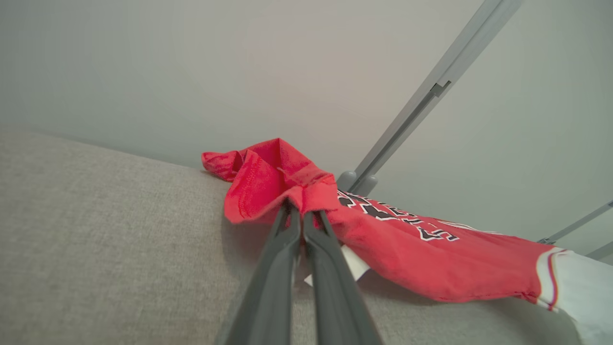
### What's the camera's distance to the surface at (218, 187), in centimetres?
Approx. 20.4 centimetres.

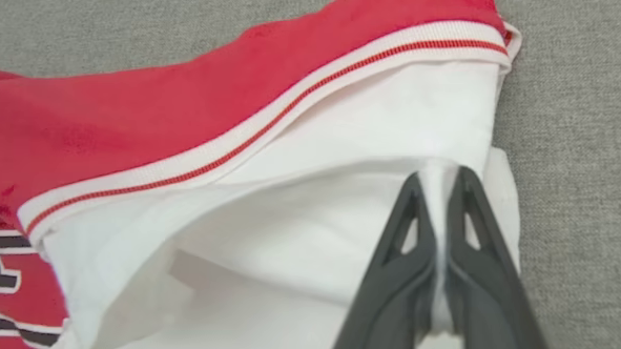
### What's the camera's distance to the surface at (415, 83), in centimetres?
Approx. 14.6 centimetres.

